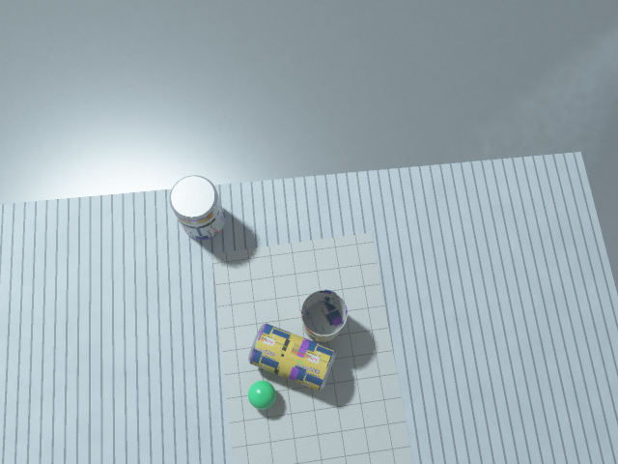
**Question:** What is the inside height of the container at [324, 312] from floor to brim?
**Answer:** 8 cm.

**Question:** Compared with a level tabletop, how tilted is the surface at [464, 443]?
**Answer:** 0°.

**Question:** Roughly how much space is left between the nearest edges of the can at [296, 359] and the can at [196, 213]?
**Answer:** 18 cm.

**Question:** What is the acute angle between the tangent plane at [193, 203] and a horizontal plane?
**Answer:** 0°.

